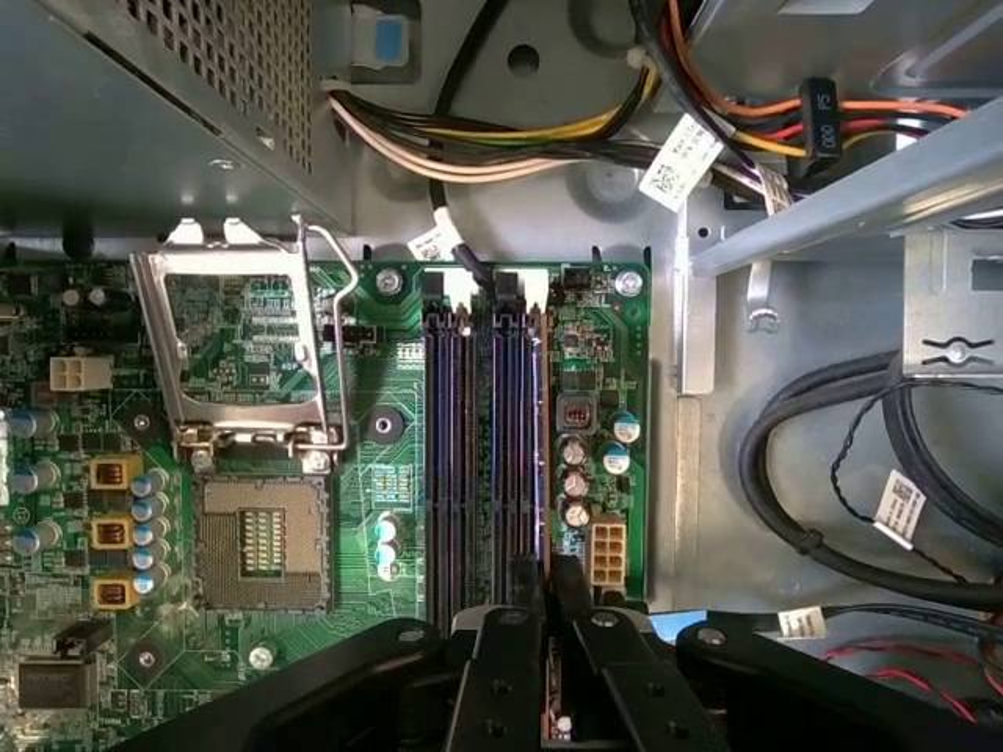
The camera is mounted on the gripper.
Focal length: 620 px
Operator: 19 millimetres of clearance, enough for the empty processor socket?
(A) Yes
(B) No
Robot: (B)
